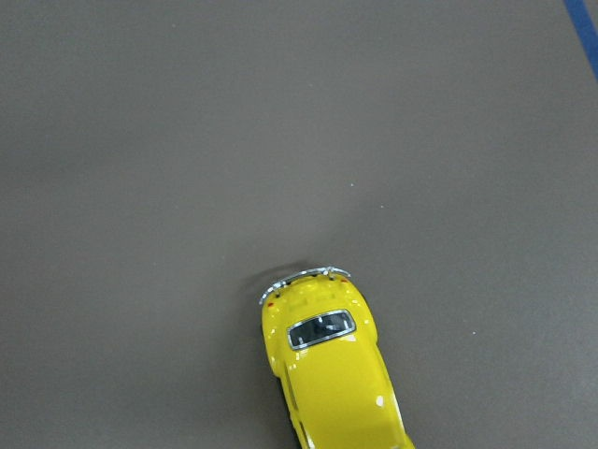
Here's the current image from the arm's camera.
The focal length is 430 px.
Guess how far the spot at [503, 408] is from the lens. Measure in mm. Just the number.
200
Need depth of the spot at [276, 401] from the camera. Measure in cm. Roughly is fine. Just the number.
20
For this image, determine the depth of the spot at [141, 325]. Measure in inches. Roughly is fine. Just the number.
8
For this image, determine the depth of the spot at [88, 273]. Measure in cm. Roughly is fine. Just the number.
21
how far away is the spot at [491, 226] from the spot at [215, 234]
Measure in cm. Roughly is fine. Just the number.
13
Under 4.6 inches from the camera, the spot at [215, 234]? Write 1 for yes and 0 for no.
0
